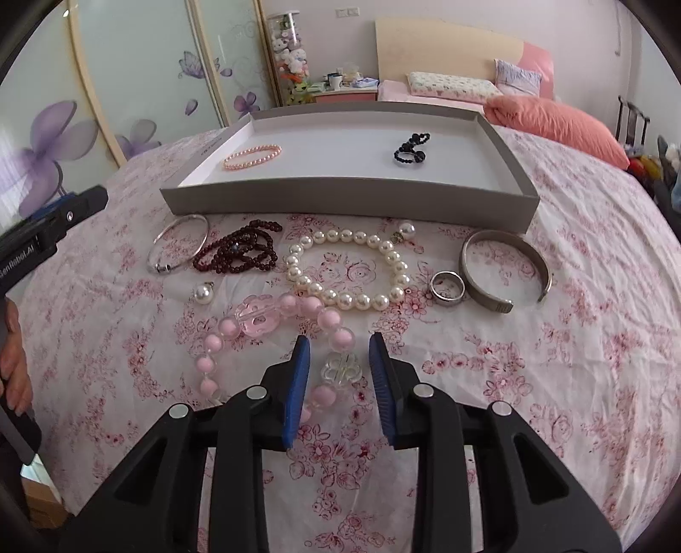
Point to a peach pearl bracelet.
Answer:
[253, 157]

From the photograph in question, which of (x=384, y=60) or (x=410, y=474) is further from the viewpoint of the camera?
(x=384, y=60)

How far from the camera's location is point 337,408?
11.1 cm

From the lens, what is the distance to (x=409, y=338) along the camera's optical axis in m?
0.129

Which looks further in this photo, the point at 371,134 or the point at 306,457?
the point at 371,134

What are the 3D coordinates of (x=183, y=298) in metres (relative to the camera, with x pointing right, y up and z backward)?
(-0.111, -0.016, -0.162)

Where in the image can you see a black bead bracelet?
[411,149]

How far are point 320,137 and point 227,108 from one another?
1.493m

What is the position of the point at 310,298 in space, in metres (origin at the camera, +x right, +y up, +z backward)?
(-0.016, -0.012, -0.142)

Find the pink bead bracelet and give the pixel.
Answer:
(264, 319)

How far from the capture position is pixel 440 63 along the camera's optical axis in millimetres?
1380

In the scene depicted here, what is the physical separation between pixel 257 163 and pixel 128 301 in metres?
0.196

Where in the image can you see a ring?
(447, 289)

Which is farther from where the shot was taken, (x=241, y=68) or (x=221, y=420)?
(x=241, y=68)

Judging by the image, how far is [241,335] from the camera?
5.51 inches

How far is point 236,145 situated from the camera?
31.0 centimetres

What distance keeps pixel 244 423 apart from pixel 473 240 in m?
0.166

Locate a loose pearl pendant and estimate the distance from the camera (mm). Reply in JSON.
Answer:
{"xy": [203, 294], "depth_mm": 152}

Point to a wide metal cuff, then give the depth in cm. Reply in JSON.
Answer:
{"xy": [507, 268], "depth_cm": 14.8}

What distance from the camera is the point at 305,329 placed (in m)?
0.139

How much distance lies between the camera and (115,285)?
0.590 ft

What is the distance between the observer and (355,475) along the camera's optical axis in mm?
90

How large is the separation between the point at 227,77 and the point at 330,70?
88.1 cm
